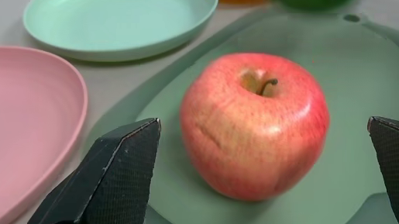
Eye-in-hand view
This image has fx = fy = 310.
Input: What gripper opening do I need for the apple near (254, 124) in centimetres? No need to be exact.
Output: Somewhere near 8 cm.
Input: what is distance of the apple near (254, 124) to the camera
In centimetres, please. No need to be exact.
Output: Approximately 14 cm.
